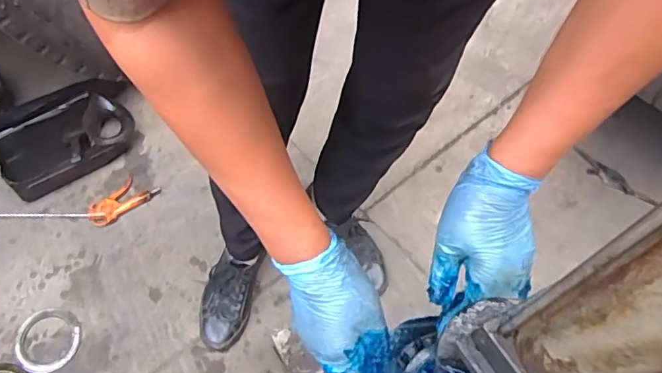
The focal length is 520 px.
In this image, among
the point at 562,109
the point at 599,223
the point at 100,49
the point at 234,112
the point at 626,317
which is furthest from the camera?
the point at 599,223

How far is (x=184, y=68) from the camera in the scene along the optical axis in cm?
32.2

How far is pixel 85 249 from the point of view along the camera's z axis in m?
1.014

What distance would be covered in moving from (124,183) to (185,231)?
183 millimetres

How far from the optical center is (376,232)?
1096mm

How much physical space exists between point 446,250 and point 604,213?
36.18 inches

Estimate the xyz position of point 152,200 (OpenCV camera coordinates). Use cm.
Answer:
(-39.7, 3.1, 109.8)

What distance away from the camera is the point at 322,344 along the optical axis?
43.0 cm

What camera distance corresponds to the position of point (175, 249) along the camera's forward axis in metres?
1.052

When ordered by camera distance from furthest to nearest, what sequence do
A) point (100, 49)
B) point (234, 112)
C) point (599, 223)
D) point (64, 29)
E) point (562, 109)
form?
point (599, 223) > point (100, 49) > point (64, 29) > point (562, 109) > point (234, 112)

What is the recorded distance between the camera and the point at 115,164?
1123 mm

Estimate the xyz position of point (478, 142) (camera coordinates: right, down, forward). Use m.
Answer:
(0.340, -0.102, 1.285)

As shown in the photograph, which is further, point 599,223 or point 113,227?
point 599,223

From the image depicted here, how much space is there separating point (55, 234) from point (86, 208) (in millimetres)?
83

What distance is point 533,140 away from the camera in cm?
42.0

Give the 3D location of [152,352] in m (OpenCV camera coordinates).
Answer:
(-0.339, 0.314, 0.935)

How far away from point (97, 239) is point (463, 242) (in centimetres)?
83.3

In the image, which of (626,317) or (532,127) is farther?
(532,127)

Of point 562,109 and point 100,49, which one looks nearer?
point 562,109

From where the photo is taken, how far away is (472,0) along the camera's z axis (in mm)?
586

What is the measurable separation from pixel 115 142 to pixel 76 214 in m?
0.179

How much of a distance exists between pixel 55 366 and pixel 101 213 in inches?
12.61

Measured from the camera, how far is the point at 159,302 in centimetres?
98.5
